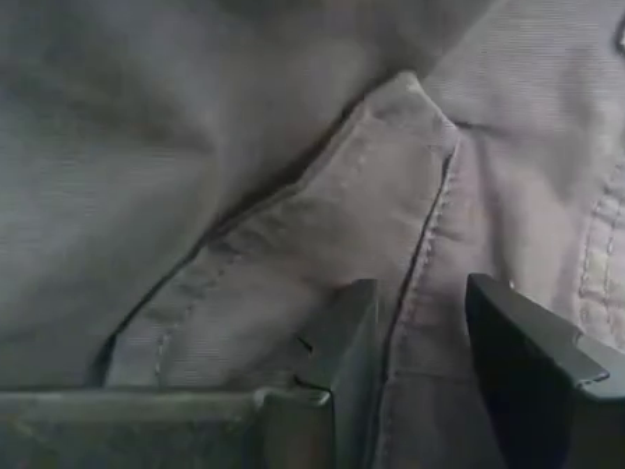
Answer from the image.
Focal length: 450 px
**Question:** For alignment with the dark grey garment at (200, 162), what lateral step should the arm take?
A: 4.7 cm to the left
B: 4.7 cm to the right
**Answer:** A

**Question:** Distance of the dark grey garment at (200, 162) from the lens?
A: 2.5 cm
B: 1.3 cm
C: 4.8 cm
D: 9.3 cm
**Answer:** D

